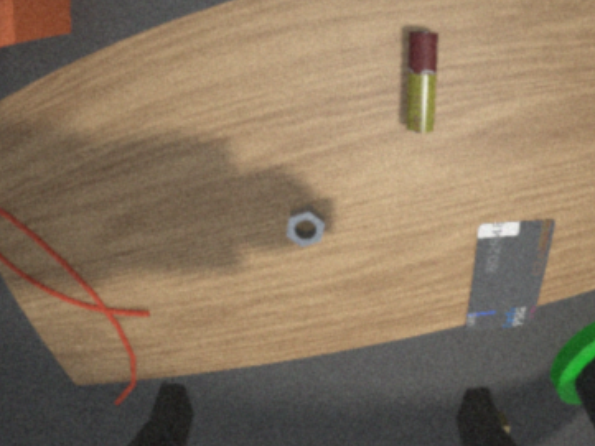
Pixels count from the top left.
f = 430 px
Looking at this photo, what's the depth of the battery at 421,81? 191 millimetres from the camera.
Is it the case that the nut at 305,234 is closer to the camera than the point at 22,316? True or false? true
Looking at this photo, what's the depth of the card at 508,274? Roughly 254 millimetres from the viewpoint.
